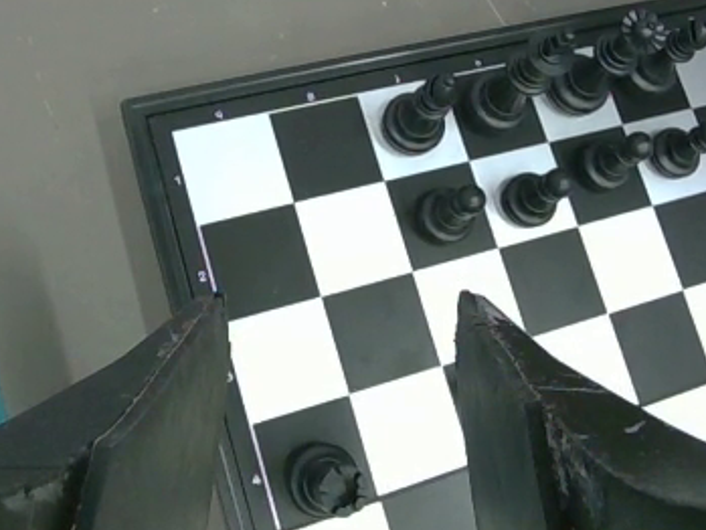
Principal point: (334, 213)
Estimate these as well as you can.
If the camera's axes are x right, y down, z forward, what are the coordinates of the small black pawn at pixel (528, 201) relative to the camera, in centimeters? 7.3, -0.5, 29.5
